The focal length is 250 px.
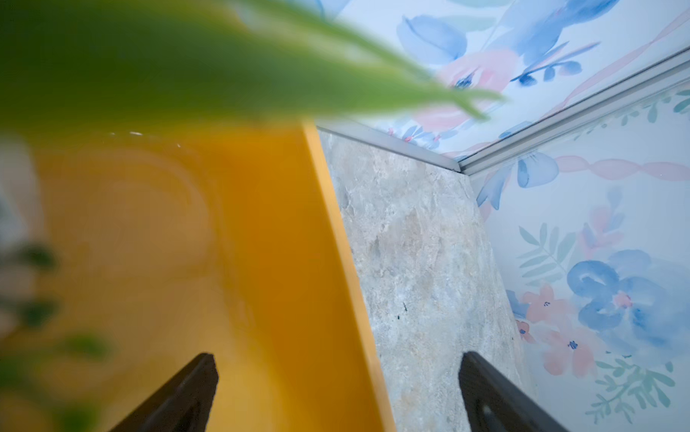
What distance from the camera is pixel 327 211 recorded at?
0.100 metres

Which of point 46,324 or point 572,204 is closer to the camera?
point 46,324

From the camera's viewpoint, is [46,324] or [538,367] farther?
[538,367]

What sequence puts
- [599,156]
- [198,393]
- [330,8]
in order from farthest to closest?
[599,156] → [330,8] → [198,393]

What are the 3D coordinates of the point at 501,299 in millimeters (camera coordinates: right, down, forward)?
(249, 125, 413)

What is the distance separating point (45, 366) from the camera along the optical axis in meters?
0.084

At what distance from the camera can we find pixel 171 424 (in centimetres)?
6.5

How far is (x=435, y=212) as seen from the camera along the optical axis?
340mm

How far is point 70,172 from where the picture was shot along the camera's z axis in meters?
0.102

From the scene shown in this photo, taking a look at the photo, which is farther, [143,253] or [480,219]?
[480,219]

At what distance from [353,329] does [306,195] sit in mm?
52

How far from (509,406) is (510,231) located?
503 millimetres

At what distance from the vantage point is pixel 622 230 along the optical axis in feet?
1.313

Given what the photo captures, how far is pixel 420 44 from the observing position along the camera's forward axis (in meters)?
0.224

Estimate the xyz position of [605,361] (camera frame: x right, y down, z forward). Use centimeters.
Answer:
(41.1, 21.4, 41.1)

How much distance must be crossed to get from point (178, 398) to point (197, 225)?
0.262ft

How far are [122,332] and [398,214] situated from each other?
230 millimetres

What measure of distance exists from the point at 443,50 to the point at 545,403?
57.2cm

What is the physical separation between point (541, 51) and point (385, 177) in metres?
0.211

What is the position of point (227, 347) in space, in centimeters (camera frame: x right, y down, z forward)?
(-5.7, 6.0, 12.2)

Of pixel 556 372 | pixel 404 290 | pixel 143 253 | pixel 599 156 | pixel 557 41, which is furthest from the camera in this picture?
pixel 556 372

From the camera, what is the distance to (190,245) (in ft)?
0.409

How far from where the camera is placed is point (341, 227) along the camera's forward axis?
10.1 centimetres
